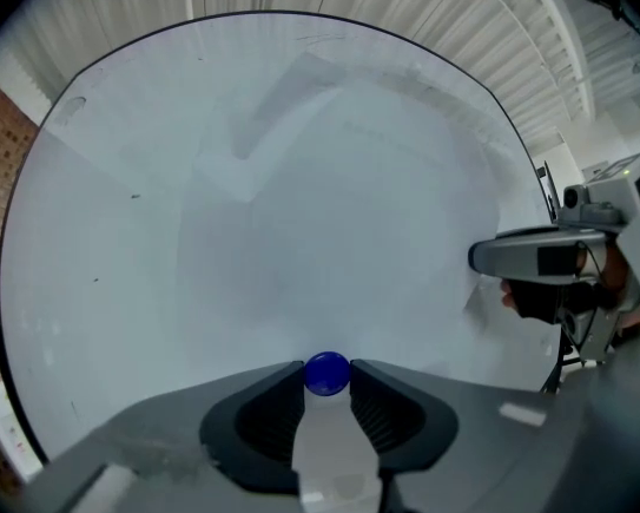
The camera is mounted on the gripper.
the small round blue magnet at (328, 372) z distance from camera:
89 millimeters
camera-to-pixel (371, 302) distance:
128 millimeters
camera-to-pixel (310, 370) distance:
89 millimeters
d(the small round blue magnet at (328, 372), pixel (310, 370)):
10 millimeters
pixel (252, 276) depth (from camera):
111 millimeters
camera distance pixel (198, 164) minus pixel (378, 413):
52 millimeters
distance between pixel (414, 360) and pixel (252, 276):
149 millimeters
